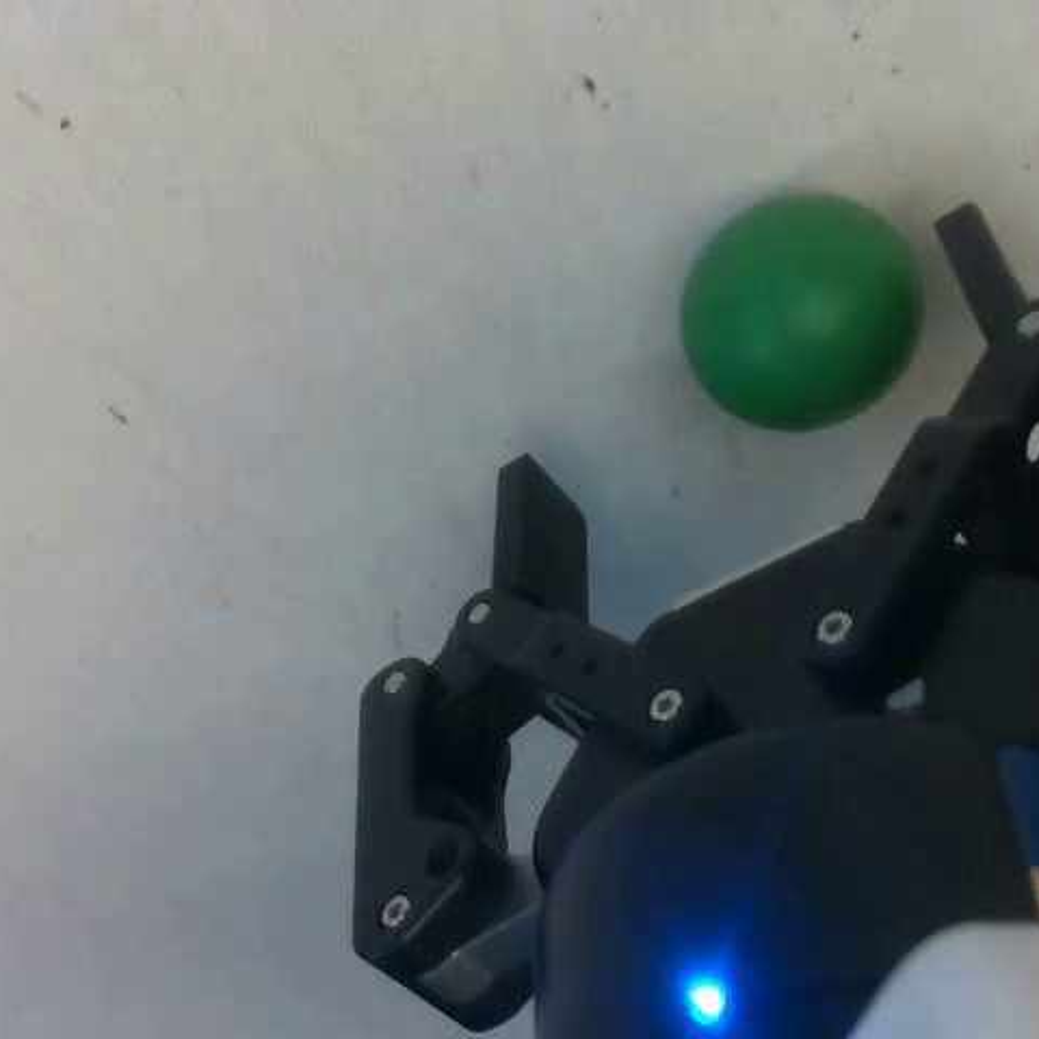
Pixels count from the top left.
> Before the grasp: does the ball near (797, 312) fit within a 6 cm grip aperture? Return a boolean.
True
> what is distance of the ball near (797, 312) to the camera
Around 8.7 in.
